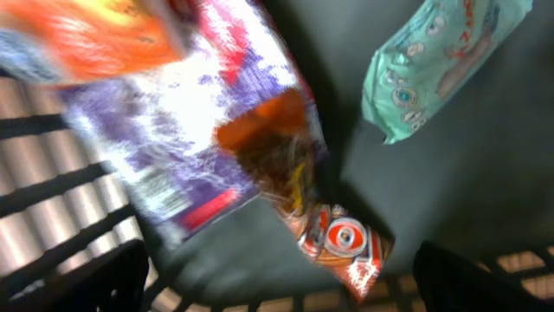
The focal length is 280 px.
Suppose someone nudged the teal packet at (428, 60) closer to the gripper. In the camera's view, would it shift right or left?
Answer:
left
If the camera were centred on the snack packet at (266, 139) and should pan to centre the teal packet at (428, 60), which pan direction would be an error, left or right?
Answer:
left
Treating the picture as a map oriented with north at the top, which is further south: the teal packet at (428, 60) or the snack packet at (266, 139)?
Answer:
the snack packet
